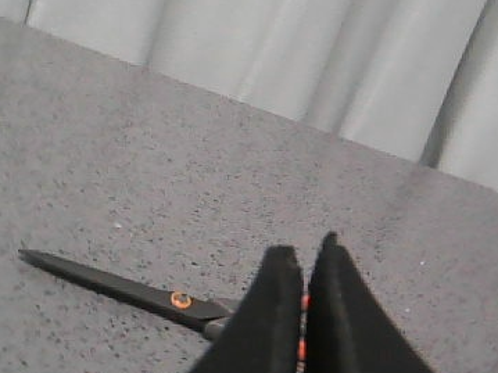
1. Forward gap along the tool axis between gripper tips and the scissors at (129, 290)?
0.188 m
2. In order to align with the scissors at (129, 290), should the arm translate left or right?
left
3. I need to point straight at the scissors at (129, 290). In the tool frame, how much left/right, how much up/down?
left 0.086 m / down 0.135 m
